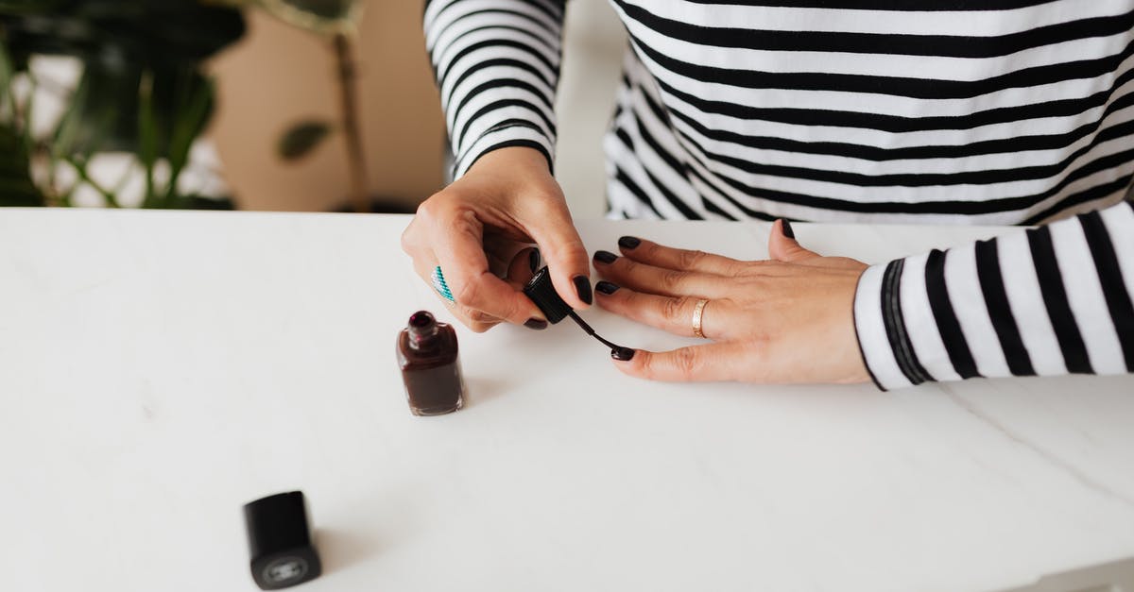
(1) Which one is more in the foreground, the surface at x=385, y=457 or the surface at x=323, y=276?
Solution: The surface at x=385, y=457
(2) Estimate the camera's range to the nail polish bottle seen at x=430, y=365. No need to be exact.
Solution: 567 millimetres
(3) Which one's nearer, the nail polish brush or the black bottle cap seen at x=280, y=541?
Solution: The black bottle cap
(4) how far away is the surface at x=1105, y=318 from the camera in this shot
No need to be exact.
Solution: 554 millimetres
